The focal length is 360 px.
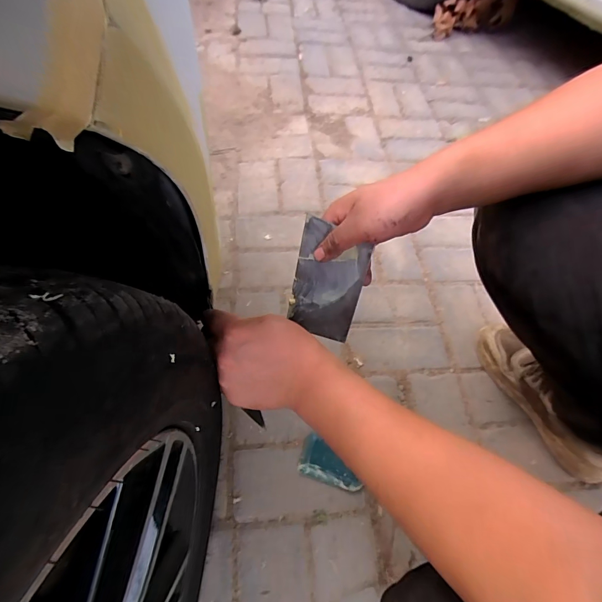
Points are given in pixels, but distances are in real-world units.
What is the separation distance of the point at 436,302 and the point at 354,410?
545 millimetres

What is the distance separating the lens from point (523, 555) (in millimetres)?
196

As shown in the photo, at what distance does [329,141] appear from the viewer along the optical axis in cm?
101.2

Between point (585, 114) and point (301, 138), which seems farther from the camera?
point (301, 138)

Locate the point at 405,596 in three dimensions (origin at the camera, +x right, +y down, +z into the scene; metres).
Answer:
(0.076, 0.215, 0.264)

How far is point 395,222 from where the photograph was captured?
1.077ft

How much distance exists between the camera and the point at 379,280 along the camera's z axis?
2.529 feet

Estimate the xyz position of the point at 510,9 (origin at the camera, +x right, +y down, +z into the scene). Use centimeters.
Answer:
(79.2, -110.1, 136.8)

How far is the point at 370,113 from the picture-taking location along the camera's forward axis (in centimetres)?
109.4

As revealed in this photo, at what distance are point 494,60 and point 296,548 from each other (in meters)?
1.644

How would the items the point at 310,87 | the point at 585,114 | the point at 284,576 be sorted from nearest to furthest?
the point at 585,114, the point at 284,576, the point at 310,87

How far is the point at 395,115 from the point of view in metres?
1.101

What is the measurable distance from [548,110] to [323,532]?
580 mm

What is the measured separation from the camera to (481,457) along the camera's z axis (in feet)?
0.801

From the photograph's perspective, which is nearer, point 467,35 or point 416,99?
point 416,99

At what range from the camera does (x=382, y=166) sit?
964 mm

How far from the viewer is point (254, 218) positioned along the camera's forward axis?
0.835 meters

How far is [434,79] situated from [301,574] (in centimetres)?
143.9

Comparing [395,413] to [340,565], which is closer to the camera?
[395,413]

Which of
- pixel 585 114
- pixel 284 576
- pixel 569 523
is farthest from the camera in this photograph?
pixel 284 576

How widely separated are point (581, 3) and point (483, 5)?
1.398ft

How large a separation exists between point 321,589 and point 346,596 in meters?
0.035

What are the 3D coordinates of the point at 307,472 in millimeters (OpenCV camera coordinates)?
(11, 267, 562)
